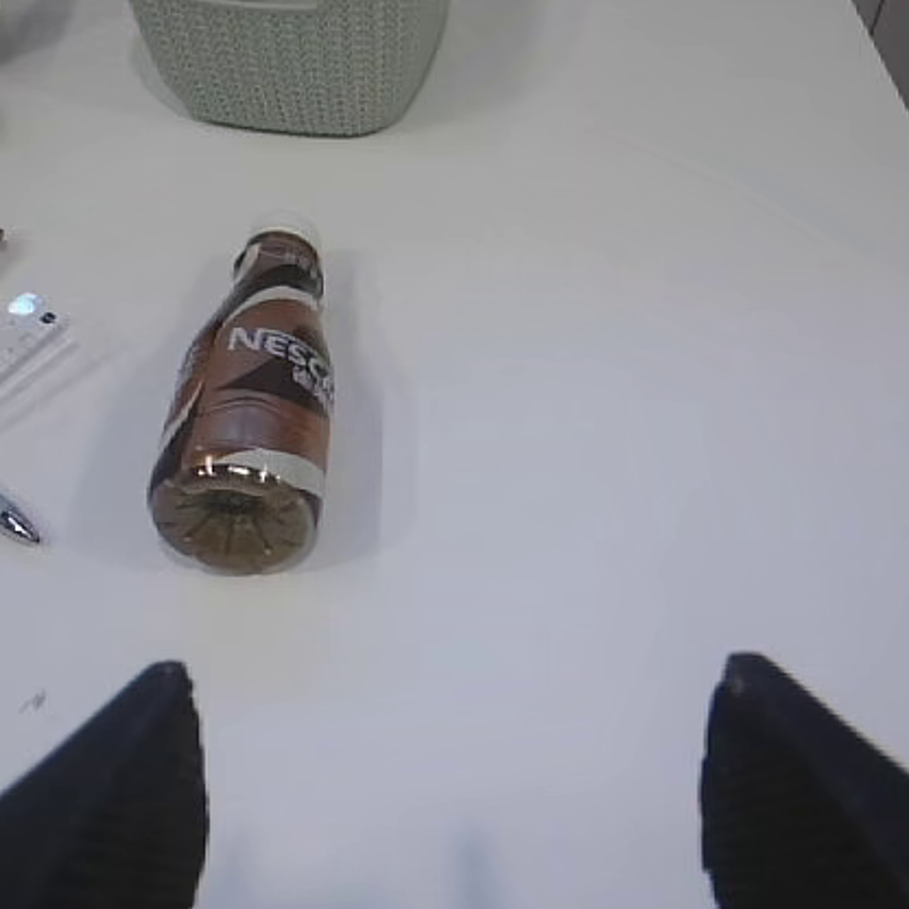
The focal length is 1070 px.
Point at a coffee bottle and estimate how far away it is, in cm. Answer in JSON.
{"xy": [243, 462], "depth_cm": 34.2}
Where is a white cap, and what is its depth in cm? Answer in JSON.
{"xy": [291, 221], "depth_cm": 45.3}
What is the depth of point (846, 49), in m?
0.602
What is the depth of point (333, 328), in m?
0.465
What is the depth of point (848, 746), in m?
0.094
